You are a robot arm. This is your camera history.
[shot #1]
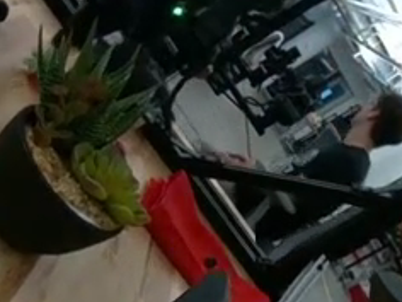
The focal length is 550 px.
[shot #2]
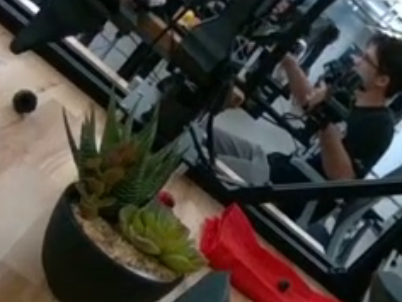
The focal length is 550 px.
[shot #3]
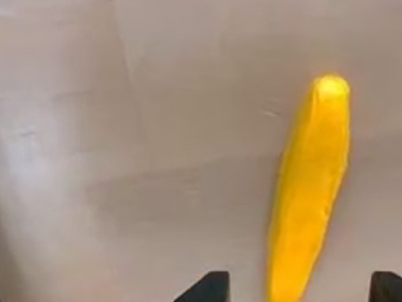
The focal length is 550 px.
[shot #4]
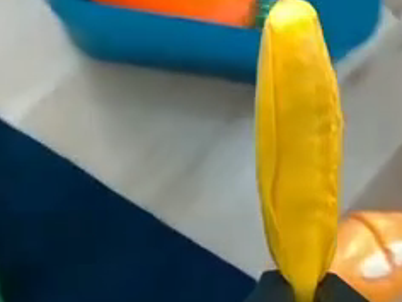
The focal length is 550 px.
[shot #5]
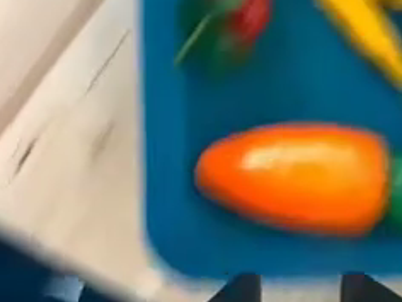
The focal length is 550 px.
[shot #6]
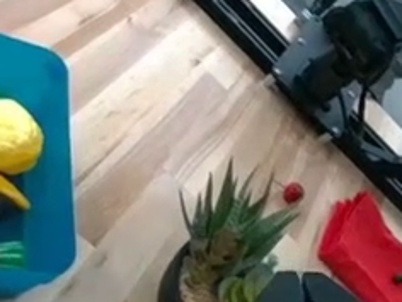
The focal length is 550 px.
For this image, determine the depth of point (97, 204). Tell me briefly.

Point (97, 204) lies at roughly 47.8 centimeters from the camera.

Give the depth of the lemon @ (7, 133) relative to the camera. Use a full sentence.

Along the camera's viewing axis, the lemon @ (7, 133) is 40.8 centimeters out.

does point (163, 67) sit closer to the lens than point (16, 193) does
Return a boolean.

false

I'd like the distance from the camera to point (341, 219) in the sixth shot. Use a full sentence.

Point (341, 219) in the sixth shot sits 64.2 centimeters from the camera.

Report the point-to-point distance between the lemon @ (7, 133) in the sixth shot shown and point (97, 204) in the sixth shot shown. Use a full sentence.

distance from the lemon @ (7, 133) in the sixth shot shown to point (97, 204) in the sixth shot shown is roughly 10.2 centimeters

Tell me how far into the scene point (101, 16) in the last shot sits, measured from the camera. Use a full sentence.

The distance between the lens and point (101, 16) in the last shot is 61.1 centimeters.

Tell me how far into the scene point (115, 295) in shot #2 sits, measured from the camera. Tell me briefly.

The depth at point (115, 295) in shot #2 is 36.4 centimeters.

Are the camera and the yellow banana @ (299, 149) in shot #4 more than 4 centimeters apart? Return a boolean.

true

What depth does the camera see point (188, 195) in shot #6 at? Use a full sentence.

The z-distance from the camera to point (188, 195) in shot #6 is 54.4 centimeters.

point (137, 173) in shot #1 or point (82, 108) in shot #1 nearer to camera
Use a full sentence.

Out of point (137, 173) in shot #1 and point (82, 108) in shot #1, closest to the camera is point (82, 108) in shot #1.

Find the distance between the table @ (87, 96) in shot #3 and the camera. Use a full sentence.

In camera coordinates, the table @ (87, 96) in shot #3 has a depth of 14.3 centimeters.

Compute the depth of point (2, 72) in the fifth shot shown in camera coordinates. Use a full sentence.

The photo places point (2, 72) in the fifth shot shown at a depth of 23.2 centimeters.

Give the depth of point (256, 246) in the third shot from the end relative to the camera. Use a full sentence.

Looking through the camera, point (256, 246) in the third shot from the end is about 25.0 centimeters away.

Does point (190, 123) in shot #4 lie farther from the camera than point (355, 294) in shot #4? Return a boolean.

true

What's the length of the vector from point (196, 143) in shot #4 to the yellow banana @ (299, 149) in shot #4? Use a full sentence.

The actual distance between point (196, 143) in shot #4 and the yellow banana @ (299, 149) in shot #4 is close to 16.1 centimeters.

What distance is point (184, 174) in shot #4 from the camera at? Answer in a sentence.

The distance between the camera and point (184, 174) in shot #4 comes out to 25.1 centimeters.

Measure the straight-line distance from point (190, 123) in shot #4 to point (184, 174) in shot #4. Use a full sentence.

The estimated distance from point (184, 174) in shot #4 to point (190, 123) in shot #4 is 2.4 centimeters.

